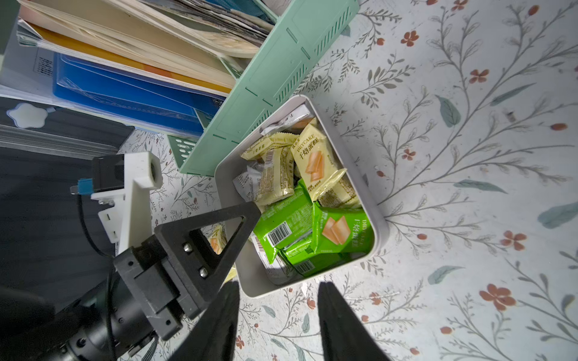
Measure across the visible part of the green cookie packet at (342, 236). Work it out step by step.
Real size ≈ 4.3 cm
Edges: (342, 252), (344, 209)
Size in pixels = √((344 − 342)² + (252 − 209)²) = 43 px
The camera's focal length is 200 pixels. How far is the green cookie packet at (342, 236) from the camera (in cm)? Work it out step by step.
Distance from the camera = focal length × real size / size in pixels = 200 × 4.3 / 43 = 20.0 cm
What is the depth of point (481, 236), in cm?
18.1
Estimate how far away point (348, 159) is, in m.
0.233
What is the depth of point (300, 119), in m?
0.249
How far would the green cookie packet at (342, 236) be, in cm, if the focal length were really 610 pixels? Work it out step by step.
Distance from the camera = focal length × real size / size in pixels = 610 × 4.3 / 43 = 61.0 cm
